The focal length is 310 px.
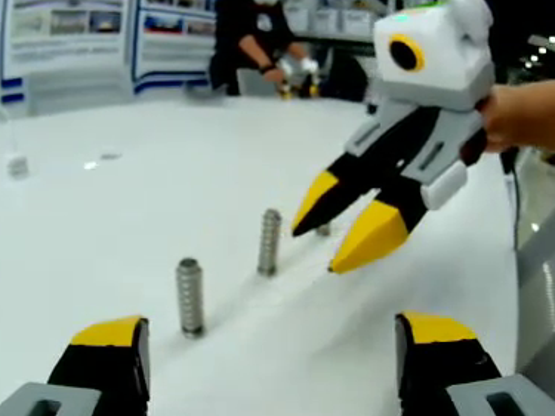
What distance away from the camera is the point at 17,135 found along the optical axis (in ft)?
1.799

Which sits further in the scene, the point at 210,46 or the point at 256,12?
the point at 210,46

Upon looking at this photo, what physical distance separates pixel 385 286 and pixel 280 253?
10.1cm

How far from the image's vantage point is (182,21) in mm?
2141

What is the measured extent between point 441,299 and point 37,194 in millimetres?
473

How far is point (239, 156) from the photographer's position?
1.809ft

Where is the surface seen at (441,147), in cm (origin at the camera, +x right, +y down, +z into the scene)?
(10.1, -3.5, 17.1)

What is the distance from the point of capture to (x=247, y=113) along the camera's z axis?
0.998m

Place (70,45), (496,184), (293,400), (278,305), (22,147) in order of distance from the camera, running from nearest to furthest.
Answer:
1. (293,400)
2. (278,305)
3. (22,147)
4. (496,184)
5. (70,45)

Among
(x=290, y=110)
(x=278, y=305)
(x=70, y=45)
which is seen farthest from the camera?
(x=70, y=45)

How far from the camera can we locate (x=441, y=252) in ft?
1.038

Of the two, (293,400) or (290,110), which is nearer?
(293,400)

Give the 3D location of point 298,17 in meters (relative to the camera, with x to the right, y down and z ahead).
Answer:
(0.205, -1.744, 2.509)

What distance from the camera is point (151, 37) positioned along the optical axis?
78.63 inches

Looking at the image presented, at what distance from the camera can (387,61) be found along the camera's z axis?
0.619 feet

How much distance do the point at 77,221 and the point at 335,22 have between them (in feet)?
8.914

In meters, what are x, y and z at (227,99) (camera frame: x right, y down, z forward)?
(-0.220, -0.470, 1.305)

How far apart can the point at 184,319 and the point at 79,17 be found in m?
2.229

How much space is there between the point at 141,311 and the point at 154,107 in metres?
0.935

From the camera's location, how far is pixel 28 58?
1.344 meters

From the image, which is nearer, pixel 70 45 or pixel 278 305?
pixel 278 305

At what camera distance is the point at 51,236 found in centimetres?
25.7

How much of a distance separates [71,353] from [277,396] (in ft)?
0.402
